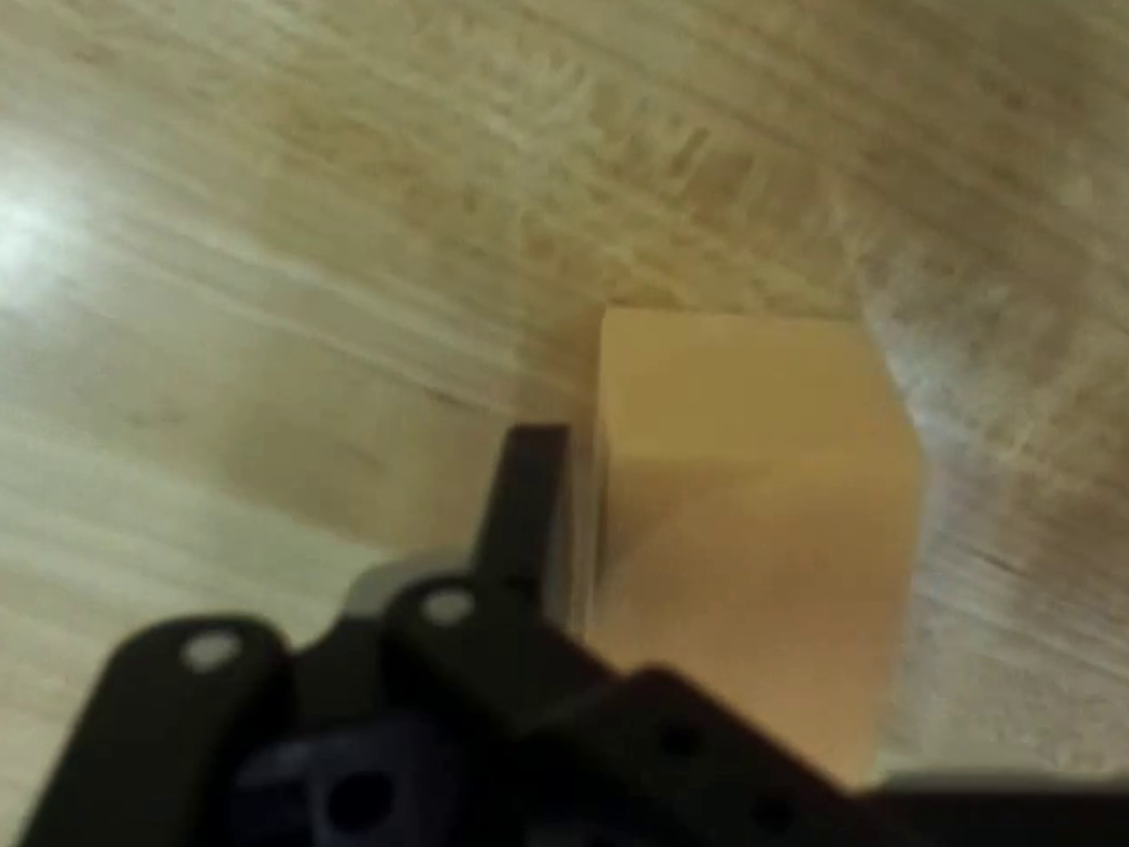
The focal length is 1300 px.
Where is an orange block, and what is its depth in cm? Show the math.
Location: (746, 568)
Endpoints: (592, 524), (912, 560)
Size in pixels = √((912 - 592)² + (560 - 524)²) = 322 px
Real size ≈ 3.6 cm
Distance = focal length · real size / size in pixels = 1300 · 3.6 / 322 = 14.5 cm
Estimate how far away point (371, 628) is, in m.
0.118
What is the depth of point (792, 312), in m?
0.178
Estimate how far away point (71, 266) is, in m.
0.166
